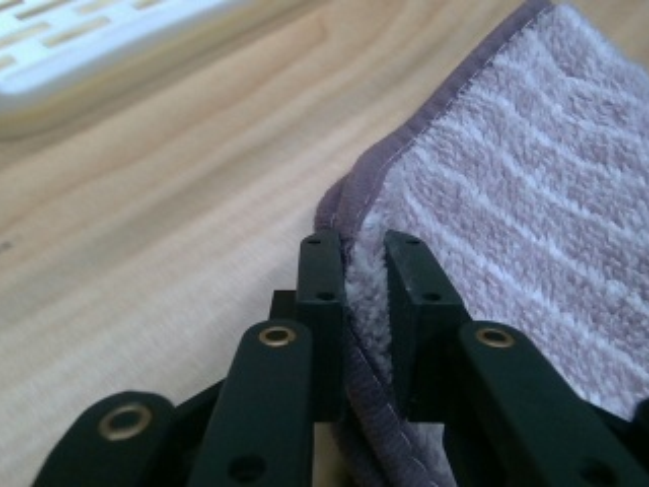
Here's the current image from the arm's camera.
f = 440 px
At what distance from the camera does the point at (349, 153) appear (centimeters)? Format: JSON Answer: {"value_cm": 13.7}
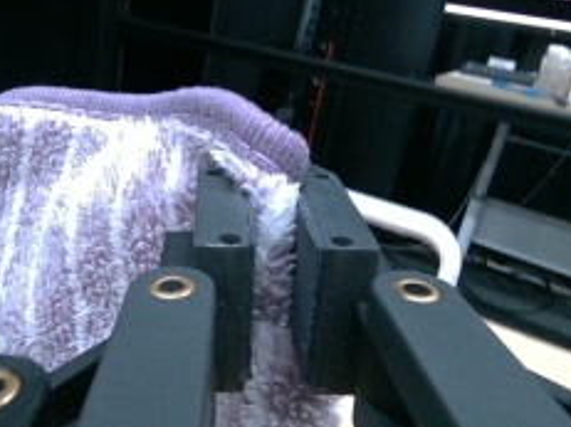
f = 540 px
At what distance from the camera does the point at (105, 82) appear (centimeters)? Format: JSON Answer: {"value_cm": 148.6}
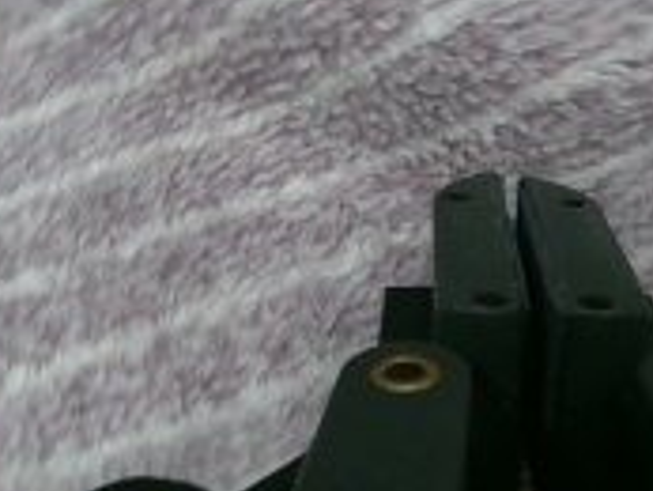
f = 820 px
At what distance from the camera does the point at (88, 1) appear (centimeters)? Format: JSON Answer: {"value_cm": 13.8}
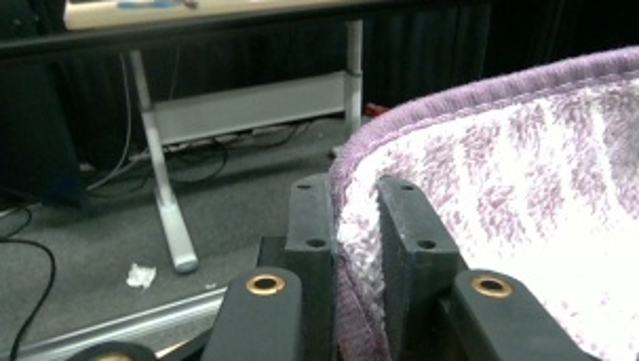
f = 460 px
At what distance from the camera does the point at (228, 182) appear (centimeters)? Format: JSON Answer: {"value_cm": 177.5}
